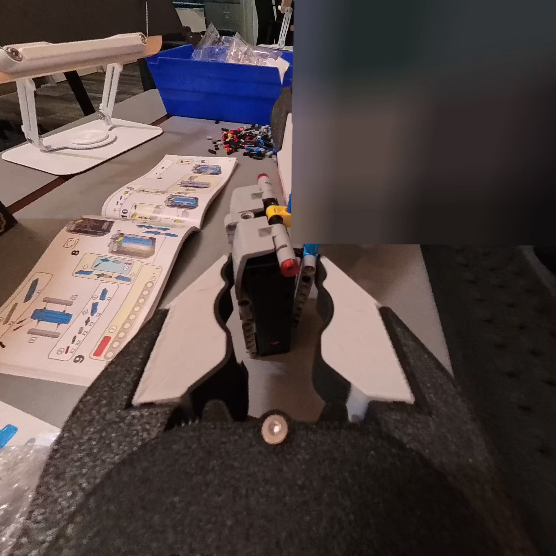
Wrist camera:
Operator: Camera distance of the surface at (267, 307)? Give it in cm.
Robot: 13 cm.
Operator: How far from the camera would you say the surface at (43, 108) is? Give it in cm.
Robot: Somewhere near 251 cm.
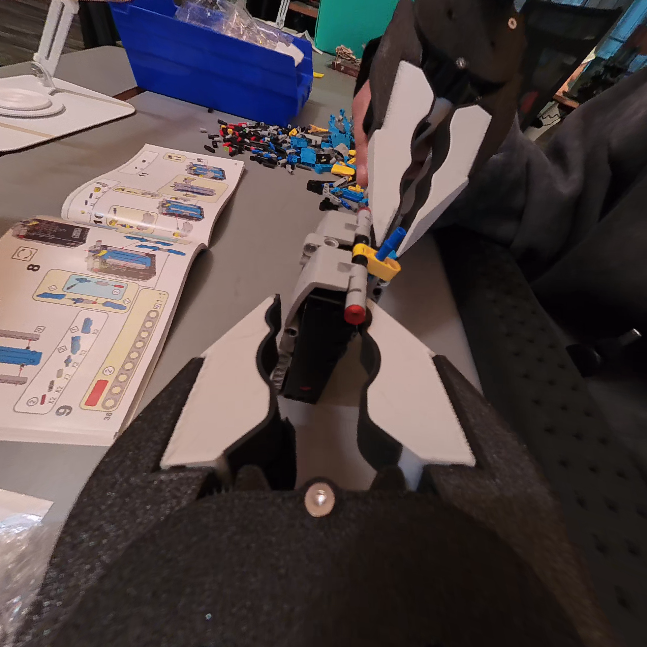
Operator: Camera distance of the surface at (282, 406)? Give it in cm.
Robot: 19 cm.
Operator: How far from the camera would you say the surface at (535, 481) is? Give it in cm.
Robot: Somewhere near 6 cm.
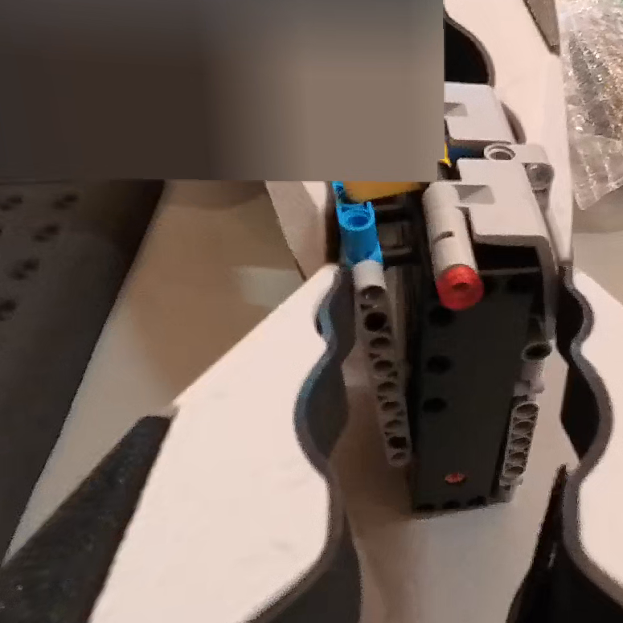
Operator: Camera distance of the surface at (362, 432)? Give it in cm.
Robot: 23 cm.
Operator: How far from the camera would you say the surface at (461, 429) is? Give it in cm.
Robot: Somewhere near 16 cm.
